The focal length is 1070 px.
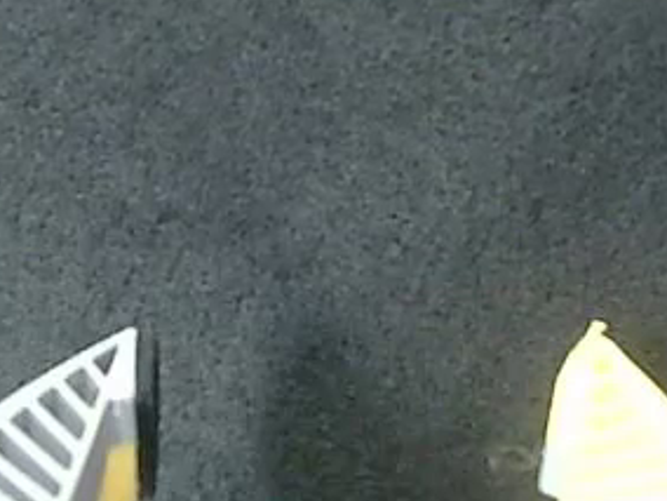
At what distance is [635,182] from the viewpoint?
0.143 metres

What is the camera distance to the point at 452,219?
14.4 cm

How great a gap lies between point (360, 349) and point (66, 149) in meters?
0.050

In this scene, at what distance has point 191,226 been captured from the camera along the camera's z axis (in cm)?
14.6

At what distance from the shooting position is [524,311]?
0.142 m

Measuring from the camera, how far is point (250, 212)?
0.478 feet

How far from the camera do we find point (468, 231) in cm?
14.4

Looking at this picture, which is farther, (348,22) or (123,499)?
(348,22)

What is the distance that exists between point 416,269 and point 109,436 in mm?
50

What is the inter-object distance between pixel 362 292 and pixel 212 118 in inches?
1.24

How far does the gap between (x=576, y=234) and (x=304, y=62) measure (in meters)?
0.042

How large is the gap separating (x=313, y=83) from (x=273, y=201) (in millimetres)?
17

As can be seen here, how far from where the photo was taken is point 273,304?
5.69 inches

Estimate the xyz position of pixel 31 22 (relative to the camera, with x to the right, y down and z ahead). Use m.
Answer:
(-0.043, -0.033, 0.149)

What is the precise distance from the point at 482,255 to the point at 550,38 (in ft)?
0.098

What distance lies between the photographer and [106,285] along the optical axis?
14.6cm

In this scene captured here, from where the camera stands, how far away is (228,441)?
144mm

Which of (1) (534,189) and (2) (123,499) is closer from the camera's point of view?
(2) (123,499)

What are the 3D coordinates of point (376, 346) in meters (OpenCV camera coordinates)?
(0.006, 0.013, 0.143)

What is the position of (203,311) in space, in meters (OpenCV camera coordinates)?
(-0.018, 0.008, 0.145)
